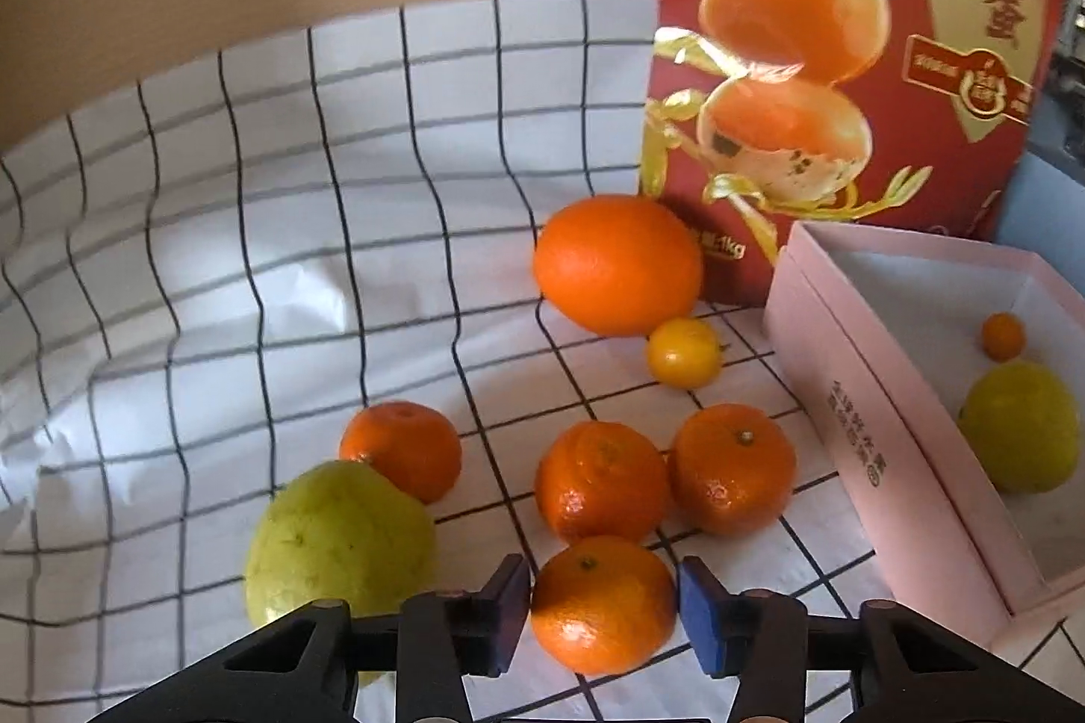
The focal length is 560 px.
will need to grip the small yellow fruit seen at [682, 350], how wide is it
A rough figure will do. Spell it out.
thirty-two millimetres

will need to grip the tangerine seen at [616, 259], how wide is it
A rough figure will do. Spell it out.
seventy-seven millimetres

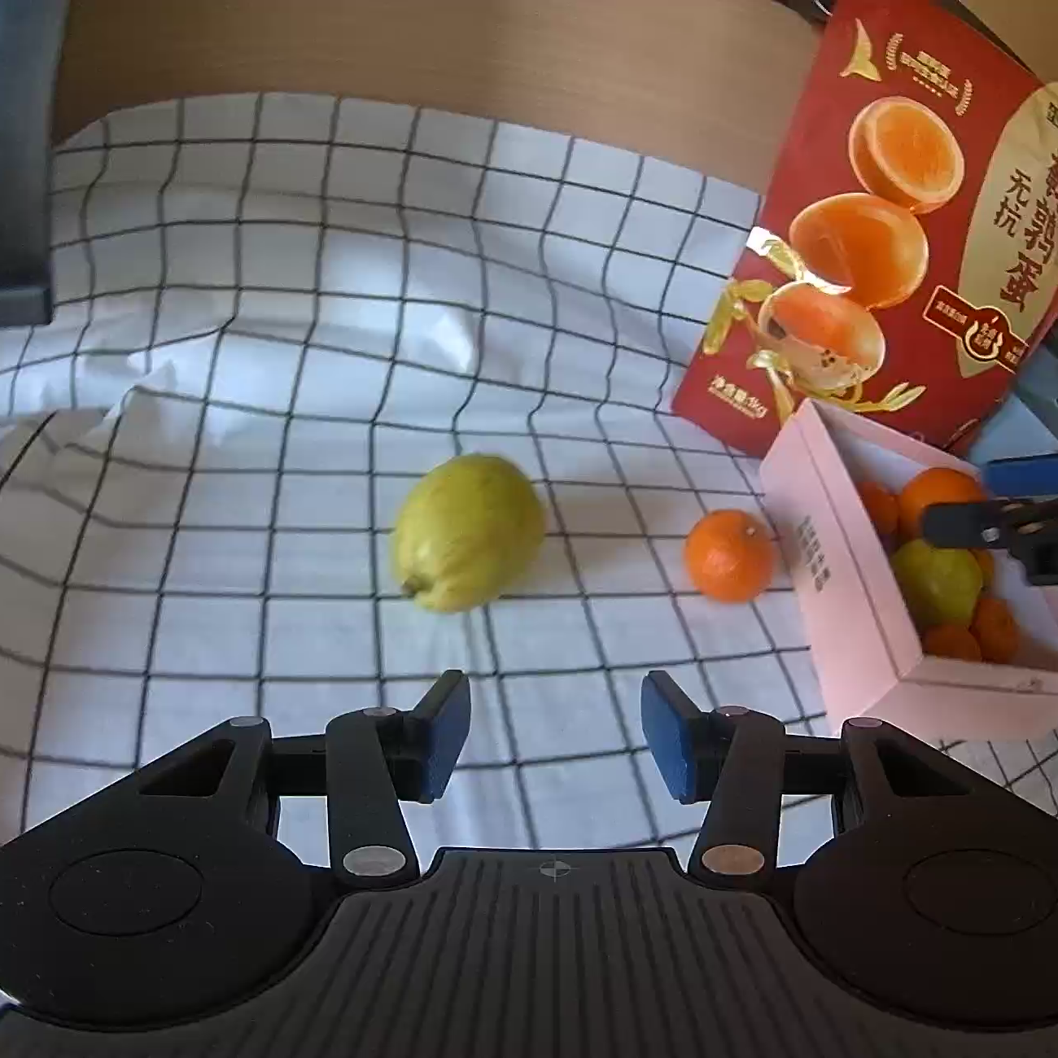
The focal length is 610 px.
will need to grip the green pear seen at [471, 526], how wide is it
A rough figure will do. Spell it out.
sixty-four millimetres

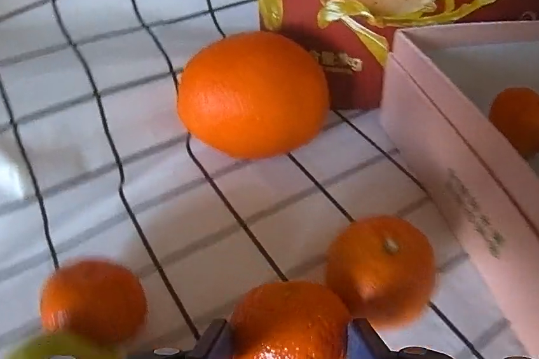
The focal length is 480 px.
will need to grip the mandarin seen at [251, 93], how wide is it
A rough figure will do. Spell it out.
seventy-seven millimetres

